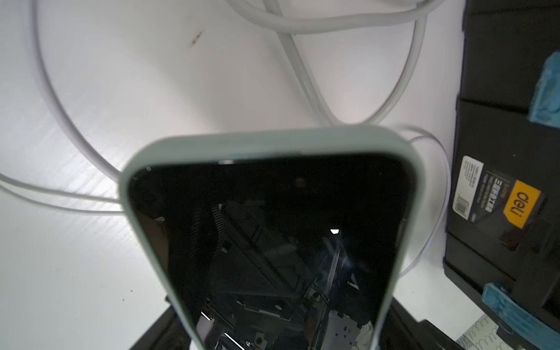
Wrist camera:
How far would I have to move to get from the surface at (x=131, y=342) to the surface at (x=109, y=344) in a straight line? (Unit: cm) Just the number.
1.5
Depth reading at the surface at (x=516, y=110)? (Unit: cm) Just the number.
17.7
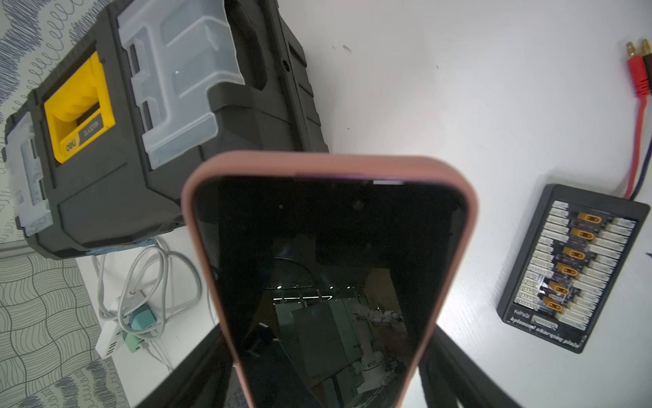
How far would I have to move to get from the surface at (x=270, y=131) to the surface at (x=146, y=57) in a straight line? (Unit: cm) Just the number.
11.6
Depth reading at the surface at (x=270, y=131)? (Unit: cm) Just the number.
19.0
